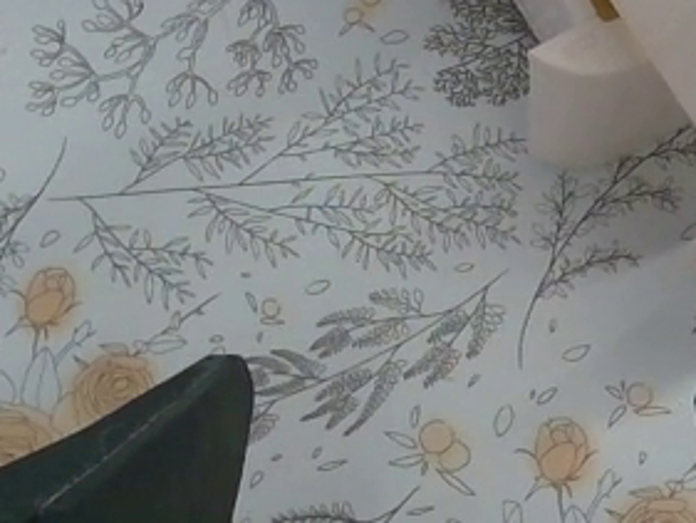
For the surface at (288, 373) and the surface at (134, 442), how much farther from the camera is the first?
Answer:
Approximately 203 mm.
How far off is the surface at (308, 192) from whoever took this picture?
Answer:
Approximately 326 mm.
Let me know the depth of the surface at (489, 348).
Answer:
Approximately 304 mm.
At what distance from the camera does the surface at (63, 142) appear?
Answer:
Approximately 345 mm.
distance camera the surface at (516, 509)
Answer:
Approximately 291 mm.
